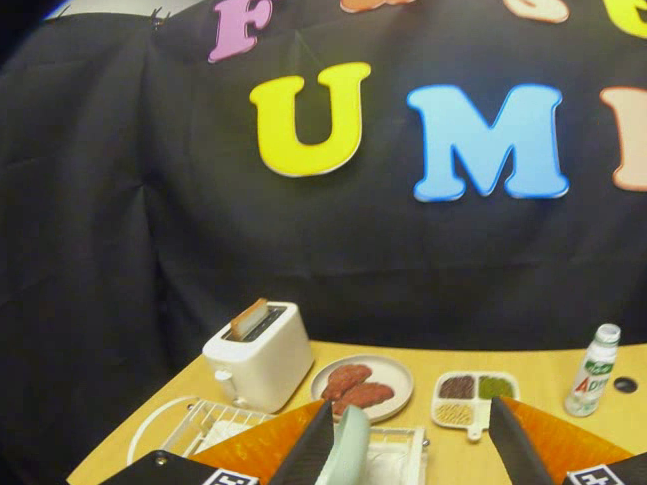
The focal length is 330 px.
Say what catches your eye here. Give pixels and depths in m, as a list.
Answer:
- divided snack dish [475,397]: 0.459 m
- white toaster [259,355]: 0.527 m
- drink bottle [593,370]: 0.313 m

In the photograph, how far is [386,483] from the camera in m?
0.327

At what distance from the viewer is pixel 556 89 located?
51.2cm

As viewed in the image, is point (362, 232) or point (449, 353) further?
point (362, 232)

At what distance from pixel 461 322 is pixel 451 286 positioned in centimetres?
11.3

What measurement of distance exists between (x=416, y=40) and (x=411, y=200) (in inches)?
17.65

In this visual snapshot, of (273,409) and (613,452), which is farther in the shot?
(273,409)

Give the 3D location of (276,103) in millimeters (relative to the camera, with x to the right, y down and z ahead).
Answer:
(-140, -395, 753)

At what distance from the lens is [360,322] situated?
819 millimetres

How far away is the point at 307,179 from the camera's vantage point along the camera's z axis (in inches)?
30.47

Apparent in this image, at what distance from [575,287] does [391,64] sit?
743mm

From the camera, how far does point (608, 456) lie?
0.050 metres

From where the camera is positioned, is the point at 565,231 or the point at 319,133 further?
the point at 319,133

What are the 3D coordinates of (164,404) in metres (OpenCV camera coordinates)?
(-0.383, 0.375, 0.576)

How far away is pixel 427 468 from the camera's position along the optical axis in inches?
13.65

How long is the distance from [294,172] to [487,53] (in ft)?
1.811

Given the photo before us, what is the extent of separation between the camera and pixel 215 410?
21.19 inches

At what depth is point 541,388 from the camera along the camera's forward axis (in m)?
0.442
